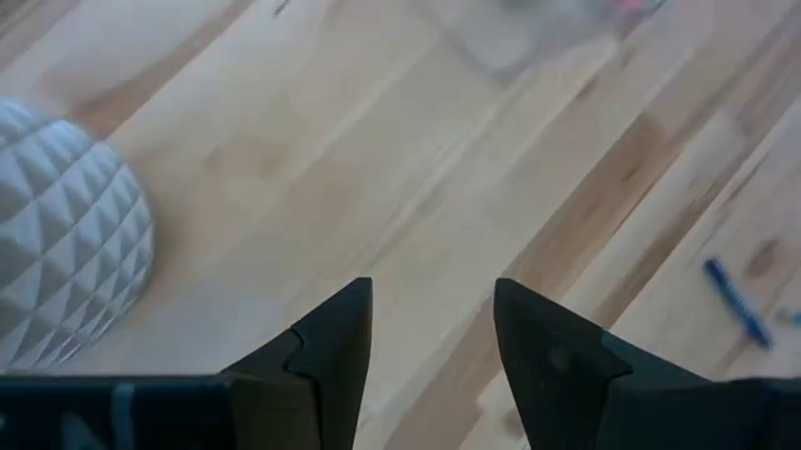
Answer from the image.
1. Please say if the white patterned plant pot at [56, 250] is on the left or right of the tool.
left
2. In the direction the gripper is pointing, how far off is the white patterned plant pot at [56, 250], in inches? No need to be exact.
1 in
